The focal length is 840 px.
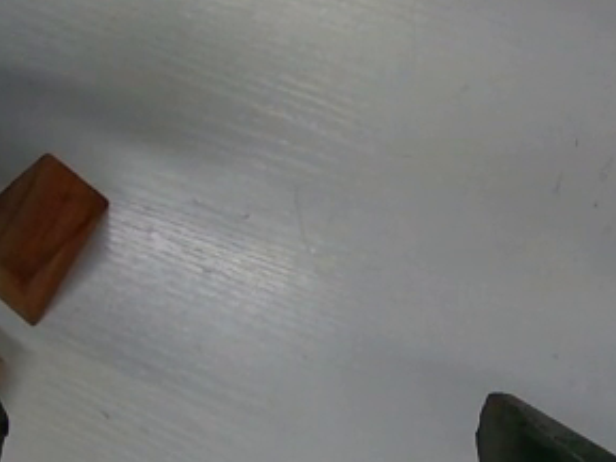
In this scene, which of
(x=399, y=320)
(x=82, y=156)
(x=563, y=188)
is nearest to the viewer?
(x=563, y=188)

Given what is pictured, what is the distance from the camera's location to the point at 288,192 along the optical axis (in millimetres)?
269

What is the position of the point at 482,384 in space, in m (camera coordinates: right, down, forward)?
(0.054, 0.048, 0.262)

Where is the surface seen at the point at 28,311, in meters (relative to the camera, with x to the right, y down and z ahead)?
(-0.099, 0.029, 0.291)

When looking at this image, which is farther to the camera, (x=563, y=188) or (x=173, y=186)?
(x=173, y=186)

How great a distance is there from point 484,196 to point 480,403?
6.5 centimetres

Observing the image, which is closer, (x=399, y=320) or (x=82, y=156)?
(x=399, y=320)

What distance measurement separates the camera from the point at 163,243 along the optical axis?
0.934 ft

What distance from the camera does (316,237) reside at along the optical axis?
0.883 feet

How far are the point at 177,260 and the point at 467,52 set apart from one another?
11.5 cm

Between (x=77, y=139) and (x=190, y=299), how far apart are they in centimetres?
6.7

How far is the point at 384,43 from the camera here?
0.253 metres

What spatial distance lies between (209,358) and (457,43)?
0.130 meters

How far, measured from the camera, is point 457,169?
253 mm

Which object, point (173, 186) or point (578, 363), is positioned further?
point (173, 186)

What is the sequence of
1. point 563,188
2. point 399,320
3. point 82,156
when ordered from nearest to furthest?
1. point 563,188
2. point 399,320
3. point 82,156

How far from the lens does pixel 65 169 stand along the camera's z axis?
0.289 meters

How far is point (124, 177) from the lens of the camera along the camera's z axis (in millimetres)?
284

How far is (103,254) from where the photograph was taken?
0.292 metres

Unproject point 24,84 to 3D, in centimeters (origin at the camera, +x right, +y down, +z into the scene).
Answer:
(-9.8, -5.1, 28.9)

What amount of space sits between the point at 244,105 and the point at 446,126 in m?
0.064

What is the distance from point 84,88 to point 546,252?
159 mm

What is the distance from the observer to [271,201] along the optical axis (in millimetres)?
271
